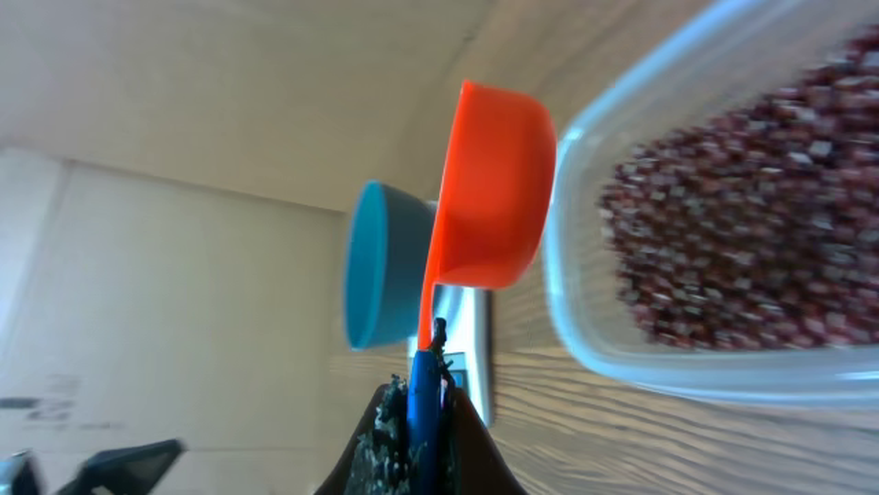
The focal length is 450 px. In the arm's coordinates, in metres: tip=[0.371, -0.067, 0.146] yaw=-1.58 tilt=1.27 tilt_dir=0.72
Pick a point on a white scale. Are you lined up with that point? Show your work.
White scale: at (462, 301)
Where the gripper would land if it went straight down: (844, 414)
Gap right in the image ≈ -0.258 m
Gap up in the image ≈ 0.096 m
Image right, in the arm's axes = (cos(yaw), sin(yaw)) = (cos(-1.58), sin(-1.58)) = (-0.009, -1.000)
Image up, in the arm's axes = (-sin(yaw), cos(yaw)) = (1.000, -0.009)
Move = gap right × image right + gap up × image up = -0.258 × (-0.009, -1.000) + 0.096 × (1.000, -0.009) = (0.098, 0.257) m
New position = tip + move = (0.371, -0.067) + (0.098, 0.257) = (0.469, 0.190) m
Distance to move = √(0.098² + 0.257²) = 0.275 m
Lined up (within 0.02 m)? 0.275 ≥ 0.02, so no
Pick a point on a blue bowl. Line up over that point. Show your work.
Blue bowl: at (392, 224)
Where the gripper would land if it went straight down: (844, 414)
Gap right in the image ≈ -0.237 m
Gap up in the image ≈ 0.149 m
Image right, in the arm's axes = (cos(yaw), sin(yaw)) = (cos(-1.58), sin(-1.58)) = (-0.009, -1.000)
Image up, in the arm's axes = (-sin(yaw), cos(yaw)) = (1.000, -0.009)
Move = gap right × image right + gap up × image up = -0.237 × (-0.009, -1.000) + 0.149 × (1.000, -0.009) = (0.151, 0.236) m
New position = tip + move = (0.371, -0.067) + (0.151, 0.236) = (0.522, 0.169) m
Distance to move = √(0.151² + 0.236²) = 0.280 m
Already lined up (within 0.02 m)? 0.280 ≥ 0.02, so no
